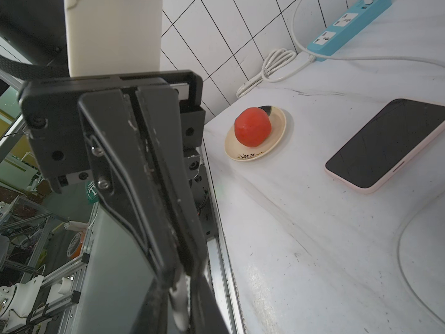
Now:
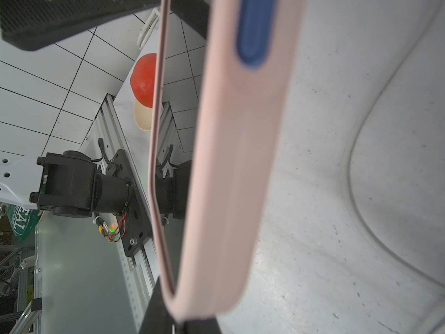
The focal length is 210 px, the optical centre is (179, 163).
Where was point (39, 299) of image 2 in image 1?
[87, 255]
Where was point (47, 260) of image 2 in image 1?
[102, 228]
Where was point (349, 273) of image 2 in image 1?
[384, 305]
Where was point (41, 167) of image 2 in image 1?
moved
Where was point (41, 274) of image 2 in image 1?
[94, 237]
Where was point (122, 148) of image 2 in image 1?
[202, 163]
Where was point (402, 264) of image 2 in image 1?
[426, 309]
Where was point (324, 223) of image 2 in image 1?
[372, 268]
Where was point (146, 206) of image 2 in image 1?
[216, 213]
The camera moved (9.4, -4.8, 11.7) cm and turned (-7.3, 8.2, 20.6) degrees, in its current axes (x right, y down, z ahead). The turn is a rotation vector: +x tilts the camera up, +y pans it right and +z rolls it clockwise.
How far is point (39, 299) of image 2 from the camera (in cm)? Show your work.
Same point in image 1: (87, 255)
Lens distortion: small, but non-square pixels can throw off triangulation
Depth: about 59.7 cm
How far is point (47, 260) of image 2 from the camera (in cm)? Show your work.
Same point in image 1: (102, 228)
Lens distortion: small, but non-square pixels can throw off triangulation
Depth: about 63.2 cm
